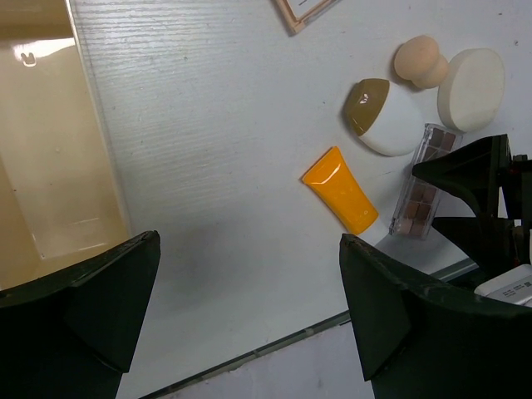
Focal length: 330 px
[request] Looking at this photo, which side of the orange tube holds the palette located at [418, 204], right or left?
[reply] right
[request] Which direction, left or right as seen in the image, should the palette be nudged to get it farther from the orange tube?
[reply] right
